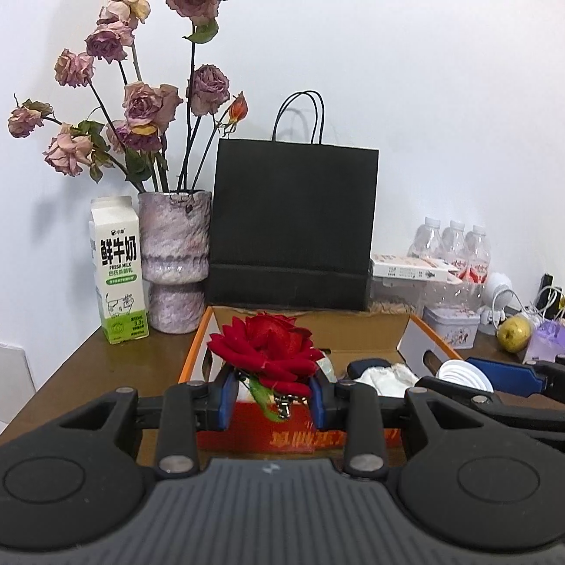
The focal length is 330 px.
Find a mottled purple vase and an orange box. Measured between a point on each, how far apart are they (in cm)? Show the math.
Mottled purple vase: at (173, 222), depth ≈ 47.5 cm
Orange box: at (352, 336), depth ≈ 50.9 cm
Offset in the image plane ≈ 33.2 cm
Depth offset = 50.9 - 47.5 = 3.4 cm
Distance = sqrt(offset in the image plane^2 + depth offset^2) = sqrt(33.2^2 + 3.4^2) = 33.4 cm
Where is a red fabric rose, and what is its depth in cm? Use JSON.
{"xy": [267, 346], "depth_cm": 13.4}
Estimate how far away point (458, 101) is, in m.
0.521
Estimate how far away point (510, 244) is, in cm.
61.4
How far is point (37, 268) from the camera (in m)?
0.623
